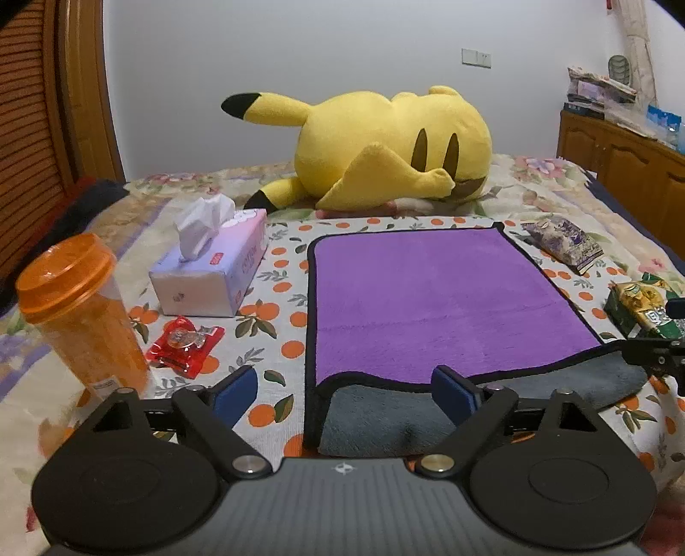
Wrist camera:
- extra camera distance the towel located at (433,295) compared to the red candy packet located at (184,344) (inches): 3
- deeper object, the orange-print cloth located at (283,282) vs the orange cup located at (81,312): orange-print cloth
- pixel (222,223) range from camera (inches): 14
